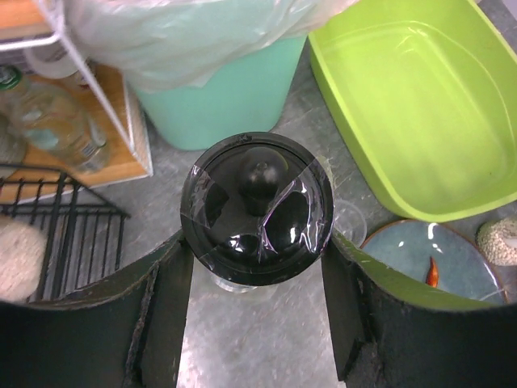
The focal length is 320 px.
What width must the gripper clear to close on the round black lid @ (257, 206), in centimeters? Around 6.0 cm.
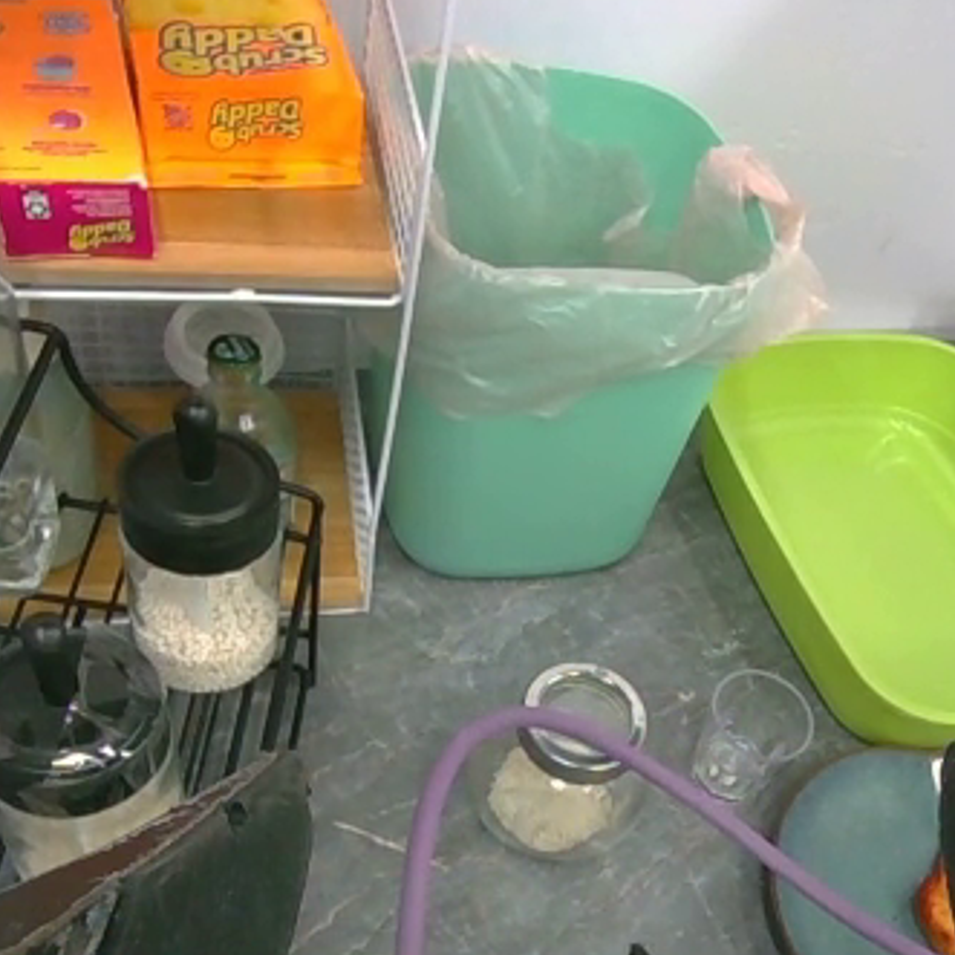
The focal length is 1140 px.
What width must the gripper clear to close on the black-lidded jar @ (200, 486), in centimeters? Around 6.0 cm.
